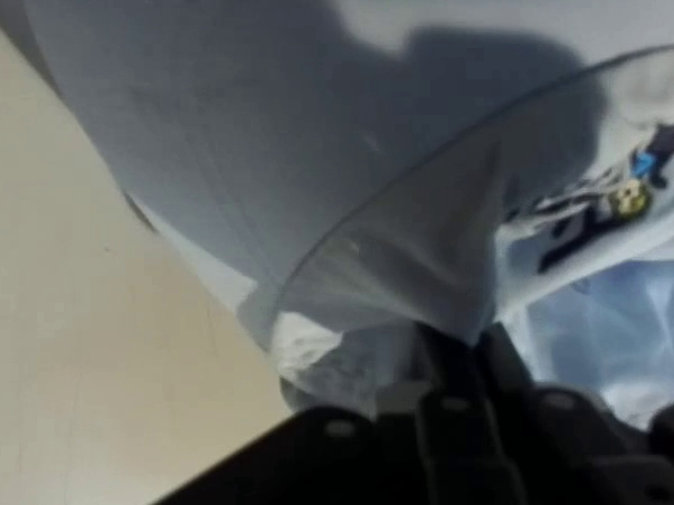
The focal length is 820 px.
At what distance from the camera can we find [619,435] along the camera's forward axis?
0.394ft

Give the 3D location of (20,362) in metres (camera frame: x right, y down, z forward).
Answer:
(-0.077, 0.027, 0.195)

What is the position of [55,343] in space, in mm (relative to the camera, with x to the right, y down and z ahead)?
(-71, 23, 203)

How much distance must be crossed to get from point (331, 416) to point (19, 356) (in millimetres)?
107

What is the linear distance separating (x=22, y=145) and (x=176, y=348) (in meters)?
0.07

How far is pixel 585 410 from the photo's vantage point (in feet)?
0.41

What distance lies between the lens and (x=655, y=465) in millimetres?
103

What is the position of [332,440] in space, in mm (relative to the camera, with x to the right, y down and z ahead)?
(-1, 27, 115)

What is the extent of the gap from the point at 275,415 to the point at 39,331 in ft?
0.25

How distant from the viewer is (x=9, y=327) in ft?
0.64

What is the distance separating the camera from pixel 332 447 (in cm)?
11.4

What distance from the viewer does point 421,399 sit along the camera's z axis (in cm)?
13.0

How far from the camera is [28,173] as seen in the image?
211mm

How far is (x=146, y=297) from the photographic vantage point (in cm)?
22.5

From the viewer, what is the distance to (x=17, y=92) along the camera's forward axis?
21.5 centimetres
